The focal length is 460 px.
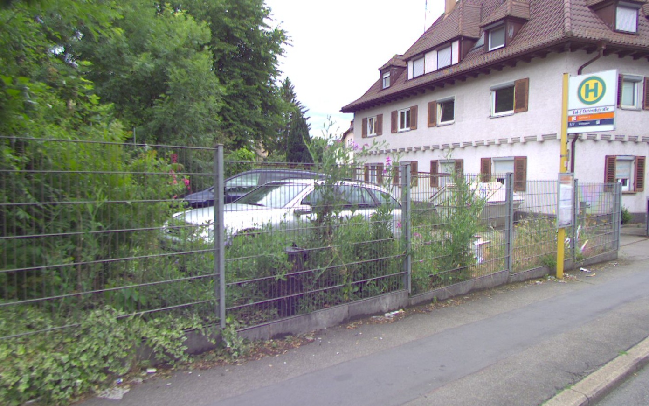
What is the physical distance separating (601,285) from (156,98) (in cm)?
999

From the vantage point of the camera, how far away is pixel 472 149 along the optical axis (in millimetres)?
21271

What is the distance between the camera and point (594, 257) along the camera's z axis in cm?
939

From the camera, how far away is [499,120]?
1947 centimetres

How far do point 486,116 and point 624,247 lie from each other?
9.18m

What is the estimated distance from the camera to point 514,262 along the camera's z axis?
23.9 ft

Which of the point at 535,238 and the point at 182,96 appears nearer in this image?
the point at 535,238

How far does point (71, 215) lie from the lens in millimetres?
3945

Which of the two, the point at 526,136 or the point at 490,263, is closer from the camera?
the point at 490,263

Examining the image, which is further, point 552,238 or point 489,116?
point 489,116

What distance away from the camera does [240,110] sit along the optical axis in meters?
27.5

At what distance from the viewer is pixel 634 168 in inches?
718

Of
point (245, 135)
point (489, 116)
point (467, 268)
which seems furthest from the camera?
point (245, 135)

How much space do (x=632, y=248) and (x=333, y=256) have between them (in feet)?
35.0

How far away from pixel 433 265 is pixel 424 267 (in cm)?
23

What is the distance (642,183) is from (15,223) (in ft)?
67.2

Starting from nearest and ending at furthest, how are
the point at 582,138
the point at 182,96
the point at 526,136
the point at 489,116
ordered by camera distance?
1. the point at 182,96
2. the point at 582,138
3. the point at 526,136
4. the point at 489,116

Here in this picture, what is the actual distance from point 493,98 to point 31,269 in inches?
760

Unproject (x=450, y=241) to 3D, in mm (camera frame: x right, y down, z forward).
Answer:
(1668, 484, 6212)

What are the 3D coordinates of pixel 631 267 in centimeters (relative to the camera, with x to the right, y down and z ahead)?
(596, 120, 926)

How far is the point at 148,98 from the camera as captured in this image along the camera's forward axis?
12.8 metres

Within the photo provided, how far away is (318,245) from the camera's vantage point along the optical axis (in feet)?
16.1

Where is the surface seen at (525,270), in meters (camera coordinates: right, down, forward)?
(3.19, 1.04, 7.51)
